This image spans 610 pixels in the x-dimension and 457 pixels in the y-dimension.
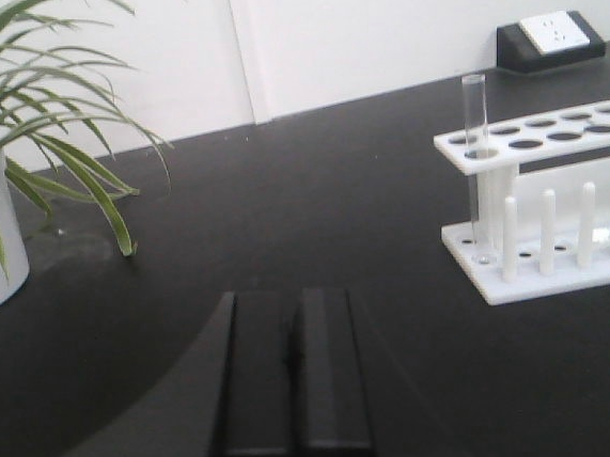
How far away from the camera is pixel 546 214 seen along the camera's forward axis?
0.38 m

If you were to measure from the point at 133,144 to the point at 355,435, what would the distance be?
860 mm

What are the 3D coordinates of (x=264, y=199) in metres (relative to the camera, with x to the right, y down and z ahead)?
(-0.047, -0.034, 0.611)

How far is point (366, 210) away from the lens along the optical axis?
0.55m

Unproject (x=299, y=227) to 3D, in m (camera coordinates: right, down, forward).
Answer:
(-0.005, -0.001, 0.535)

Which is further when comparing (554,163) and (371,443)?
(554,163)

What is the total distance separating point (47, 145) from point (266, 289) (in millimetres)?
263

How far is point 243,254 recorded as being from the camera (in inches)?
19.95

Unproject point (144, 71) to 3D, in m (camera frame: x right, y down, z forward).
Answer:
(-0.254, -0.251, 0.821)

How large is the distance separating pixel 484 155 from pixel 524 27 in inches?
24.96

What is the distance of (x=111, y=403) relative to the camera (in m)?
0.36

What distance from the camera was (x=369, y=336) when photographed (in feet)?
0.33

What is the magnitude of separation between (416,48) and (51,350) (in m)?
0.74

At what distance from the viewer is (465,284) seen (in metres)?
0.41

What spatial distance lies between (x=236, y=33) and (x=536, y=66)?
49.3 centimetres

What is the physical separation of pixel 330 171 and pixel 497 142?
27.1cm

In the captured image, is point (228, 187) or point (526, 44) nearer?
point (228, 187)

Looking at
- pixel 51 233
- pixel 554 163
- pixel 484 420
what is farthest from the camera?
pixel 51 233

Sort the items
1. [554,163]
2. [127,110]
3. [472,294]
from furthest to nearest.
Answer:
[127,110], [554,163], [472,294]

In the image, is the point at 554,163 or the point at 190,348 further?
the point at 554,163

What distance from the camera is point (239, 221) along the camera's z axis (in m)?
0.57

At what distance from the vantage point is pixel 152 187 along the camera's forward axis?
0.70 meters

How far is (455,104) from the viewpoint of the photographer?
2.638 feet
